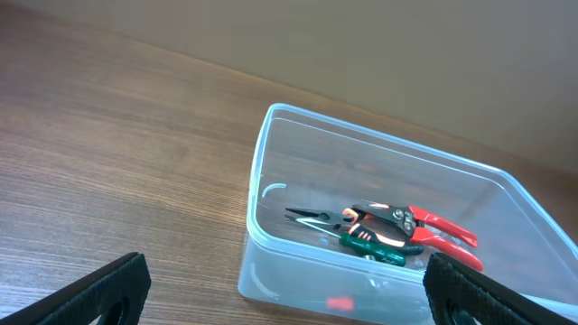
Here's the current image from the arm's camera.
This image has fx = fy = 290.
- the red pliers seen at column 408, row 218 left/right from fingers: Right 14.6cm
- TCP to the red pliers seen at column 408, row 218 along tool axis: 22.3cm
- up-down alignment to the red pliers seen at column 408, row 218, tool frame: Down 14.6cm
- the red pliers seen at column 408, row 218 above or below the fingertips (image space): Above
